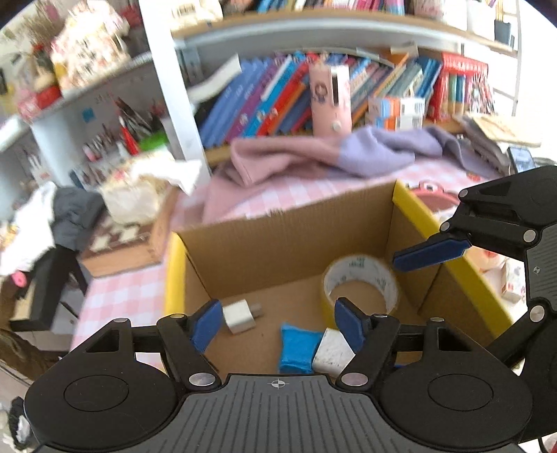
Question: From the viewpoint of this shot, is the open cardboard box near <289, 236> under 18 inches away? Return a boolean.
Answer: True

Question: Estimate depth: the blue packet near <296, 350>. Roughly is fine.
Answer: 9 inches.

Question: Does the white plug adapter near <331, 352> appear closer to the camera than the pink checked cloth near <118, 295> in this picture? Return a boolean.
Answer: True

Question: In terms of depth, which comes first from the camera: the point at <193, 37> or the tape roll near <360, 283>?
Answer: The tape roll near <360, 283>.

Question: Between the small white charger near <241, 315> and the chessboard box near <123, 247>, how much farther out is the latter? Roughly is fine.
Answer: 3 inches.

Question: Depth of the point at <215, 321> from the viewer? Roughly is fine.
Answer: 5 inches.

Question: What's the range from the camera to the point at <99, 320>? Roughly is fine.
Answer: 12 inches.

